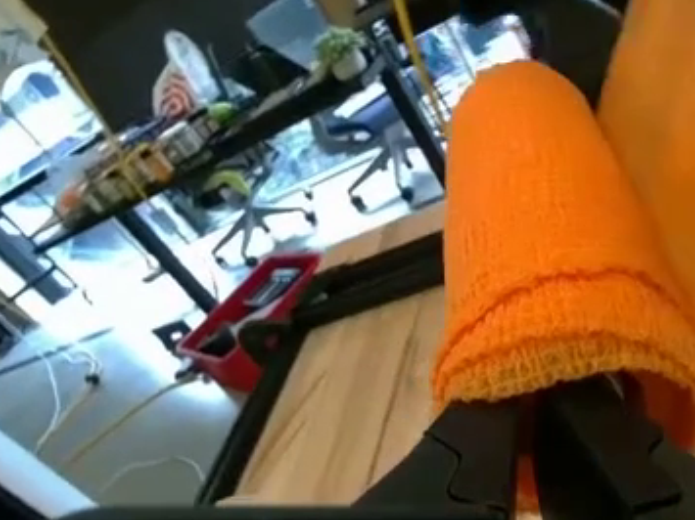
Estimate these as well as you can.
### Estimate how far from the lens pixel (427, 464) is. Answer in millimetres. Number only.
67

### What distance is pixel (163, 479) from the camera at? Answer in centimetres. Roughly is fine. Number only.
247

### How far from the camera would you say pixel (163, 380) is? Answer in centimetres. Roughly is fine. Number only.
323

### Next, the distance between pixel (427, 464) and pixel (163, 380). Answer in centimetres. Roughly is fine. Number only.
333

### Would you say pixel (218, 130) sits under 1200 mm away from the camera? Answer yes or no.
No.

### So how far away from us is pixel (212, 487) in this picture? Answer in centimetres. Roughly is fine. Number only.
56

